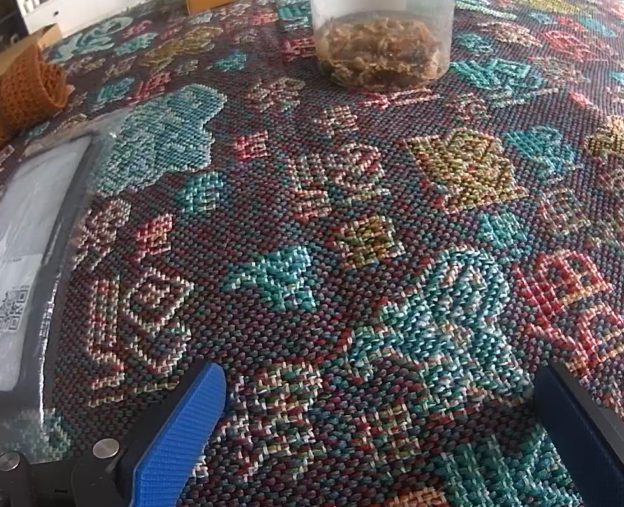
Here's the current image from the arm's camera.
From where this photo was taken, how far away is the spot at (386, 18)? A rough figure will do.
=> That's 18 centimetres.
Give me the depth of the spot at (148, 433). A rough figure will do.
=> About 8 centimetres.
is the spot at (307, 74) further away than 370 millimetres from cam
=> nope
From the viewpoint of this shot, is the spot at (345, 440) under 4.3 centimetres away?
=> nope
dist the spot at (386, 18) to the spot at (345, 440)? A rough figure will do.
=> roughly 19 centimetres
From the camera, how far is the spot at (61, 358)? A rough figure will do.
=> It's 13 centimetres away.
